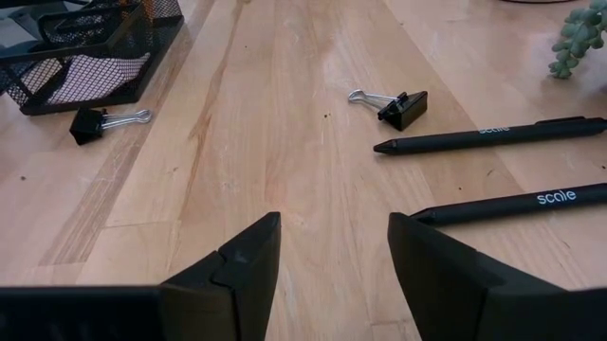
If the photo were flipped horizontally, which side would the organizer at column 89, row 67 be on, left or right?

right

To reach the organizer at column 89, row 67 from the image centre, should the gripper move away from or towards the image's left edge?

towards

